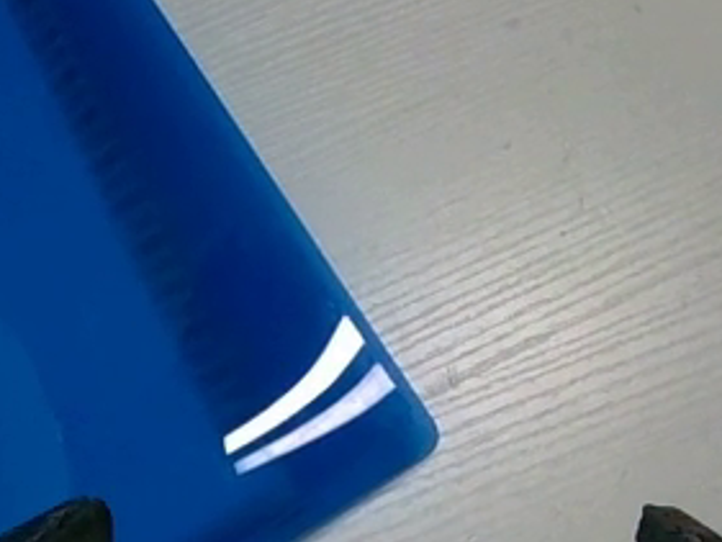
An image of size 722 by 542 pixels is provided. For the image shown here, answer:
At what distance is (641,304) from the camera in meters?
0.31

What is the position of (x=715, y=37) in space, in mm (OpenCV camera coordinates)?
(116, -75, 336)

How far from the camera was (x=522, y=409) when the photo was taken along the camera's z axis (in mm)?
303

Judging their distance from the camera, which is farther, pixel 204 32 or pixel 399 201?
pixel 204 32

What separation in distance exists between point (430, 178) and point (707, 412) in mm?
114

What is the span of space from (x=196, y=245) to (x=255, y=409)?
0.182 feet

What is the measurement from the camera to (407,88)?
1.126 ft

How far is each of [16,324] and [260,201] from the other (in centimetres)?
8.5

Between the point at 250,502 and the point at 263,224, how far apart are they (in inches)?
3.39

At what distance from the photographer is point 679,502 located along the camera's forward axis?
28.8cm

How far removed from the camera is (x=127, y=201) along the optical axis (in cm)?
32.5

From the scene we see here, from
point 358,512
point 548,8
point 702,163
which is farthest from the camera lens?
point 548,8

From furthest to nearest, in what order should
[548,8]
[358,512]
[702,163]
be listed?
[548,8]
[702,163]
[358,512]

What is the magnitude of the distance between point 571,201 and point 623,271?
2.8 cm

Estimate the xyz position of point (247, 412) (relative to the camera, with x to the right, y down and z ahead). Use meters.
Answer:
(-0.034, 0.043, 0.303)

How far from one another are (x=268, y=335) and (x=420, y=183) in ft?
0.23

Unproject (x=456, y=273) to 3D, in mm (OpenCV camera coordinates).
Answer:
(30, 1, 320)

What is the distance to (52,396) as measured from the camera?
1.016ft

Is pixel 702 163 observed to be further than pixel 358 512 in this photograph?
Yes

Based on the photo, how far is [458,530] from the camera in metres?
0.29

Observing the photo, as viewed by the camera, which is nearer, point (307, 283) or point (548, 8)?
point (307, 283)

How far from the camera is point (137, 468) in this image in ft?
0.98

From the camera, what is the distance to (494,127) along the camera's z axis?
33.5cm
